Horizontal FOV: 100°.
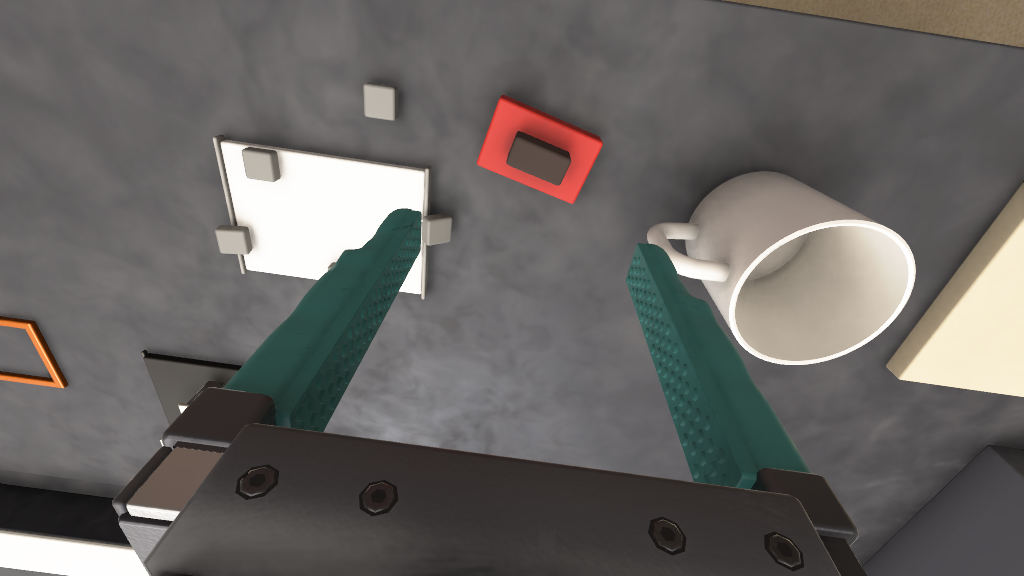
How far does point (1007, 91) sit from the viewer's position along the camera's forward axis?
0.260 m

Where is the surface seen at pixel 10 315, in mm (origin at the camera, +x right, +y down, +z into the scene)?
(-452, 25, 392)

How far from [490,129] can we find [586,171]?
66 mm

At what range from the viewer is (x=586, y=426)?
1.387 feet

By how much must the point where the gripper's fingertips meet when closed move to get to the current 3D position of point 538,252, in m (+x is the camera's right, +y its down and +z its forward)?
(0.015, -0.011, 0.163)

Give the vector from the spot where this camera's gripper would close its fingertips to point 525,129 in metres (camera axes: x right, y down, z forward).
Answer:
(0.003, -0.082, 0.101)

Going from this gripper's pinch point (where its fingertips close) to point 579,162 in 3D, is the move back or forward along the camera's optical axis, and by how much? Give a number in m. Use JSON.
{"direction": "forward", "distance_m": 0.110}

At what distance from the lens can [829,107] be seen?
0.269 metres

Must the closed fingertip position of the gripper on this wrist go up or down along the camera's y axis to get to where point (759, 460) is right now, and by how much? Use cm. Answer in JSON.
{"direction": "down", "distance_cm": 4.8}

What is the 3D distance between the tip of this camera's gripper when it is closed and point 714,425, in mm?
96

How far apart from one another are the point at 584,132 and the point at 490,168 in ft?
0.208

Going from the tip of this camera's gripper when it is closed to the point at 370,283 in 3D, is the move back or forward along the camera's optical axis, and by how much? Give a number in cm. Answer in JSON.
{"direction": "back", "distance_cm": 5.2}

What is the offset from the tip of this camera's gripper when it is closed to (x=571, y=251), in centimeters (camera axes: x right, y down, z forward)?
(3.9, -1.2, 16.1)

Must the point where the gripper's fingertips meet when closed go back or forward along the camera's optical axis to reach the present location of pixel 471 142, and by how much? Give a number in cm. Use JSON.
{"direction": "forward", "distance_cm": 12.5}

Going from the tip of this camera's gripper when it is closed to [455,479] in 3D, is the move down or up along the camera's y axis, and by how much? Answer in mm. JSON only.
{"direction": "down", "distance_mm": 42}

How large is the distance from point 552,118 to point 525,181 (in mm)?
42

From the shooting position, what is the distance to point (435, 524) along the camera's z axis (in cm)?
5.3

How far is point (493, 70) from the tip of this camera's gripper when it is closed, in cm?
15.7

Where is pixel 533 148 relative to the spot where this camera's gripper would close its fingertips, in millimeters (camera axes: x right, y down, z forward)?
(7, -66, 87)

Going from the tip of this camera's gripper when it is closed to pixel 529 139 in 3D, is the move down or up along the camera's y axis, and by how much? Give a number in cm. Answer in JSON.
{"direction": "up", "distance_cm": 7.2}
